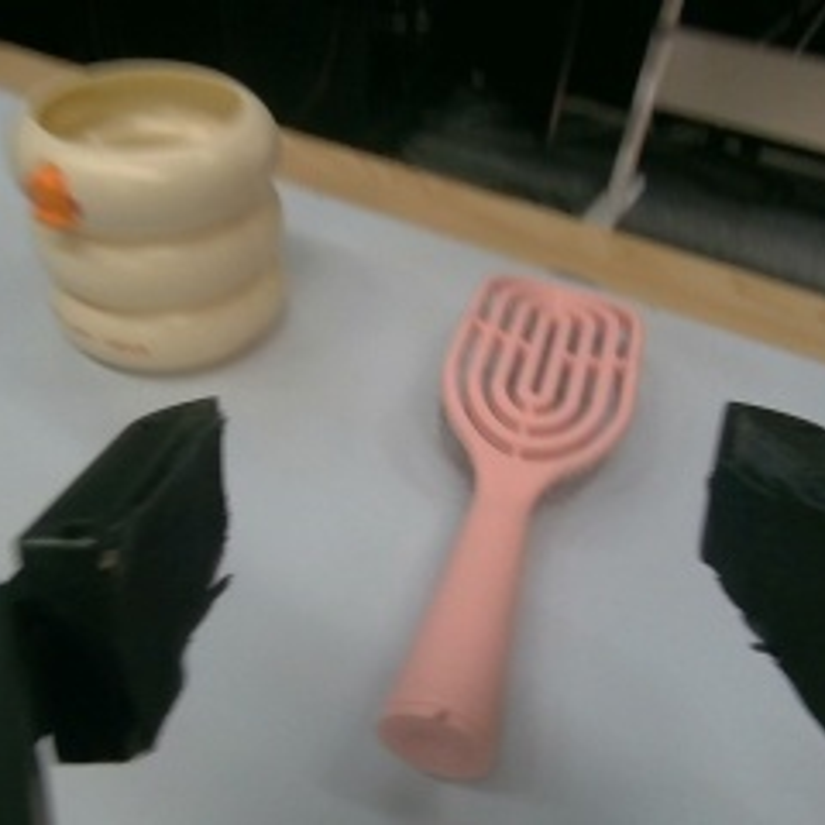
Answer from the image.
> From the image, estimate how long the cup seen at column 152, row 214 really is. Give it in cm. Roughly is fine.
Roughly 13 centimetres
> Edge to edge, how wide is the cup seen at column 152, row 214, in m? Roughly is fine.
Roughly 0.09 metres
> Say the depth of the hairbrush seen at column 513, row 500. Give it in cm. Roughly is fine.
Roughly 25 centimetres
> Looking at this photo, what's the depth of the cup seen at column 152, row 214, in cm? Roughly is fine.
Roughly 27 centimetres
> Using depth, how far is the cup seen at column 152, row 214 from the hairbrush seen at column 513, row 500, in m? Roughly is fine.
Roughly 0.16 metres
